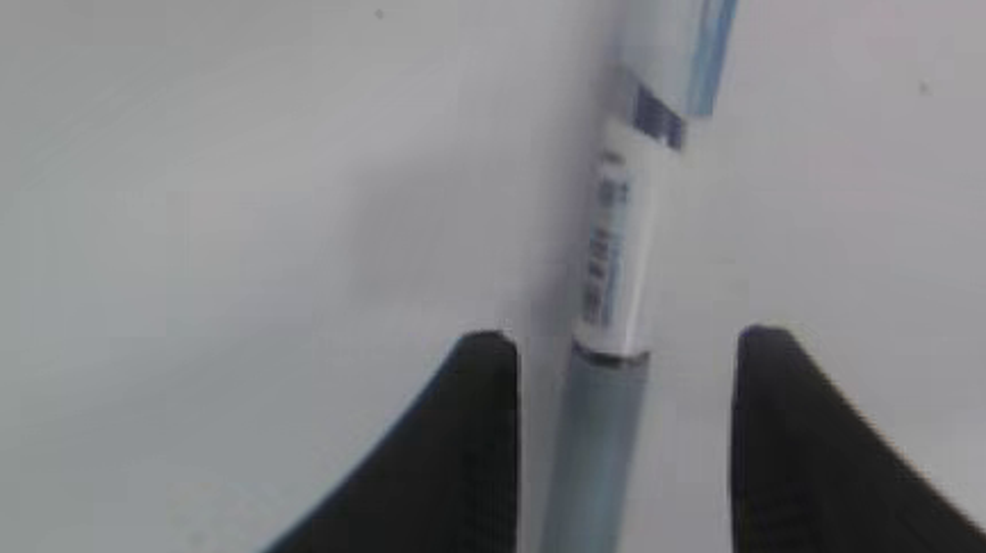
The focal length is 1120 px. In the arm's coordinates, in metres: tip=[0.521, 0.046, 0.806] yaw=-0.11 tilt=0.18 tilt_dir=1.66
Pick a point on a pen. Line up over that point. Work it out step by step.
Pen: pixel (627, 290)
Spot straight below the gripper: (630, 293)
Gap right in the image ≈ 0.000 m
Gap up in the image ≈ 0.000 m
Image right, in the arm's axes = (cos(yaw), sin(yaw)) = (cos(-0.11), sin(-0.11)) = (0.994, -0.110)
Image up, in the arm's axes = (-sin(yaw), cos(yaw)) = (0.110, 0.994)
Move = gap right × image right + gap up × image up = 0.000 × (0.994, -0.110) + 0.000 × (0.110, 0.994) = (0.000, 0.000) m
Goal = tip + move = (0.521, 0.046) + (0.000, 0.000) = (0.521, 0.046) m
Distance to move = √(0.000² + 0.000²) = 0.000 m
Lined up before moving (within 0.02 m)? 0.000 < 0.02, so yes
